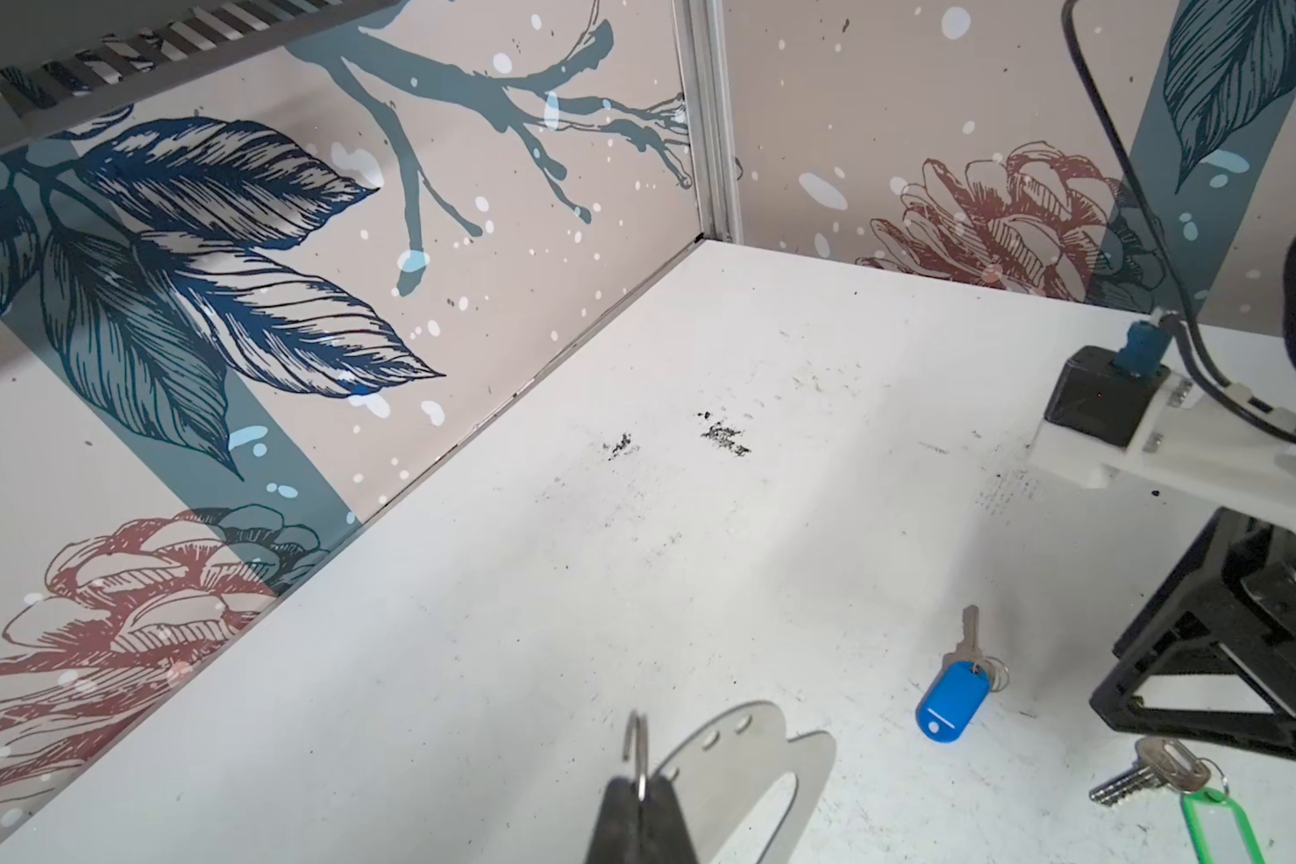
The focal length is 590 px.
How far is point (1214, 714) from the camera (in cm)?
22.9
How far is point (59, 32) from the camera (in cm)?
22.6
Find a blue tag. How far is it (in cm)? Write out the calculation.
Pixel: (950, 703)
Opposite edges: (928, 736), (974, 668)
Size in the image = sqrt((974 - 928)**2 + (736 - 668)**2) = 82 px
Real size ~ 4.5 cm
Distance from the camera = focal length * real size / size in the image = 590 * 4.5 / 82 = 32.4 cm
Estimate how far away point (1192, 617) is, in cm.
21.1
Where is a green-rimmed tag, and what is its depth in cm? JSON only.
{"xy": [1226, 845], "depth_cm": 26.1}
